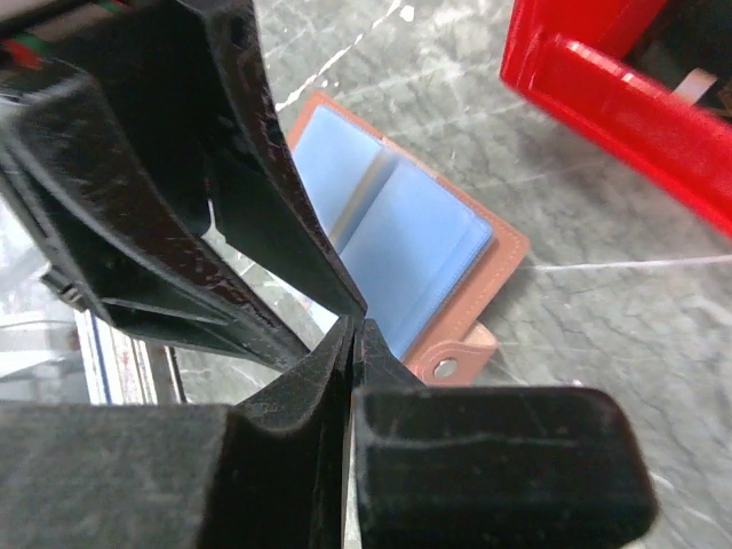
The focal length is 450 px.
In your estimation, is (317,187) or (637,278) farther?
(317,187)

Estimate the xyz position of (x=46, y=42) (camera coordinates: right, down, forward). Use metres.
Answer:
(-0.075, -0.052, 0.101)

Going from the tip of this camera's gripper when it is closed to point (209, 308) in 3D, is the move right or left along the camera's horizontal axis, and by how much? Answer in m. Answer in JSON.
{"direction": "left", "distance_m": 0.052}

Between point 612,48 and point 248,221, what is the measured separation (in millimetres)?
155

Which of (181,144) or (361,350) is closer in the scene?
(361,350)

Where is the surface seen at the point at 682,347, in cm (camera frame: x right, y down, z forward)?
(11.5, 2.8, 16.6)

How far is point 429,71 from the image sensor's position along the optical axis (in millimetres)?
228

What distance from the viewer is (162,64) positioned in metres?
0.13

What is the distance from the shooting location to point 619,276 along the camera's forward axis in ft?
0.59

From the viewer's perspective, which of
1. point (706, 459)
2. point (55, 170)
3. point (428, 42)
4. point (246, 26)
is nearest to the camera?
point (55, 170)

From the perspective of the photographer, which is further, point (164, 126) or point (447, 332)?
point (447, 332)

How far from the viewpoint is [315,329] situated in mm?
259

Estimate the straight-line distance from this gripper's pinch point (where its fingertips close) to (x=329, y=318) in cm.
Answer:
10.0

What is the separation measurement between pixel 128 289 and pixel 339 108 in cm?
15.4

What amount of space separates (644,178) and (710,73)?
4.0cm

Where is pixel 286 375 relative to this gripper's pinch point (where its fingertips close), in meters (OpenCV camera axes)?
(-0.016, 0.005, -0.054)

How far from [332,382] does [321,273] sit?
3.48 inches

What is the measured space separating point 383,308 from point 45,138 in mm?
149

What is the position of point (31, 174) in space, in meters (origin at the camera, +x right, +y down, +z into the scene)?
(-0.080, -0.022, 0.103)

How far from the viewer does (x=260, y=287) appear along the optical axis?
28.5cm

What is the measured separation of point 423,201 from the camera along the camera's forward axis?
0.21 metres

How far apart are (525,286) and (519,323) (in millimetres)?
16

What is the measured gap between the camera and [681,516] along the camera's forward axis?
0.16 meters

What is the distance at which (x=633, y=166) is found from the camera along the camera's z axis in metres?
0.15

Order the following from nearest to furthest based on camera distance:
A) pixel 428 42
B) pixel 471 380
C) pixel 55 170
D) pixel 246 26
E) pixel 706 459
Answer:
1. pixel 55 170
2. pixel 246 26
3. pixel 706 459
4. pixel 471 380
5. pixel 428 42

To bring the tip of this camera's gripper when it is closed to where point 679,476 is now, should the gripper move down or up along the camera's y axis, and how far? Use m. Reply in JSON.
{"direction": "down", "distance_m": 0.059}

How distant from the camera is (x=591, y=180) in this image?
0.19m
